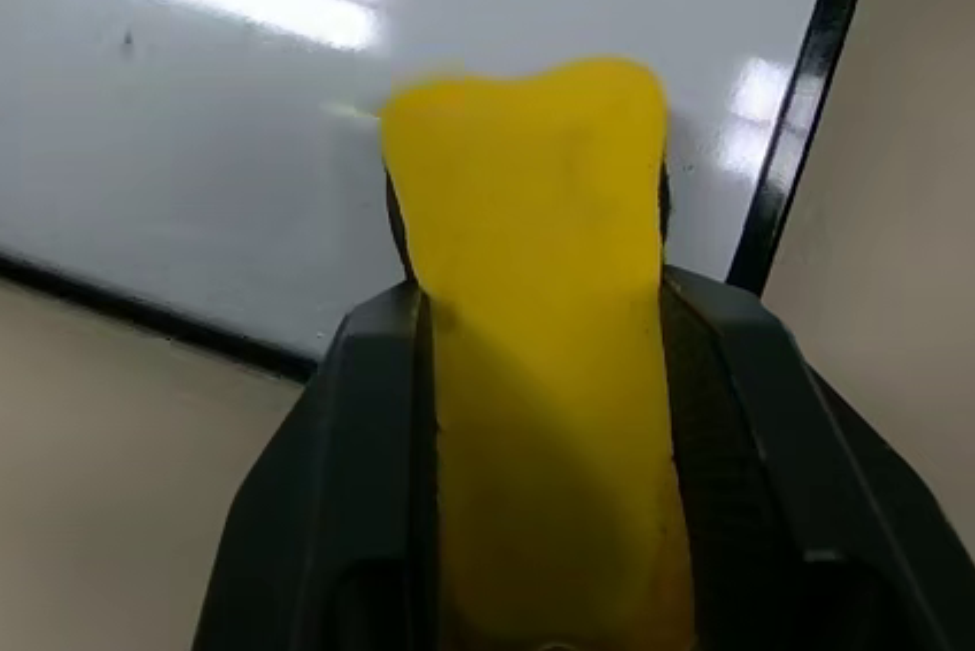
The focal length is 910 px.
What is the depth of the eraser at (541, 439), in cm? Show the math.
True span ≈ 6.0 cm
Opposite edges: (520, 79), (554, 648)
Span in pixels = √((554 − 520)² + (648 − 79)²) = 570 px
Distance from the camera = focal length × true span ÷ span in pixels = 910 × 6.0 ÷ 570 = 9.6 cm
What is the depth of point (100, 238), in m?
0.121
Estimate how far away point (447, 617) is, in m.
0.082
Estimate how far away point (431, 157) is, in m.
0.102
